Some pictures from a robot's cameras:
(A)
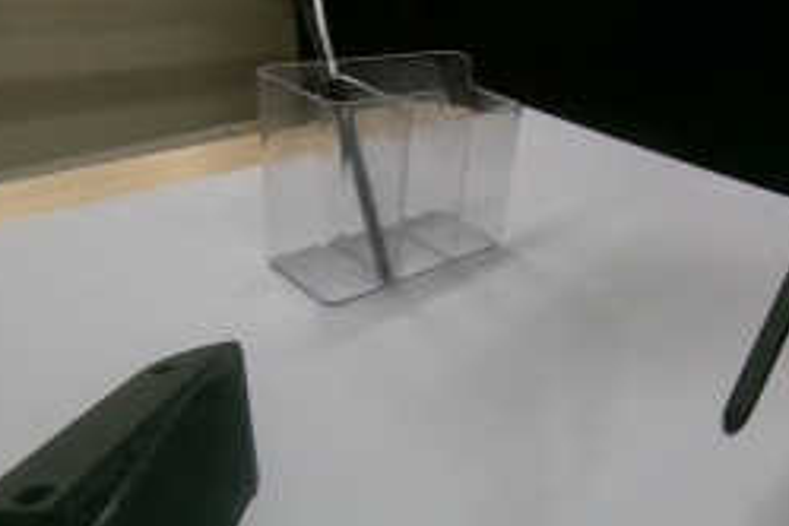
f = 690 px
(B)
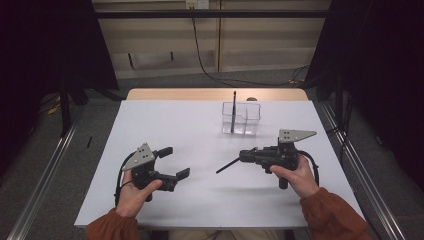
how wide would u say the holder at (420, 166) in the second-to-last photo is That'd be about 13.2 centimeters.
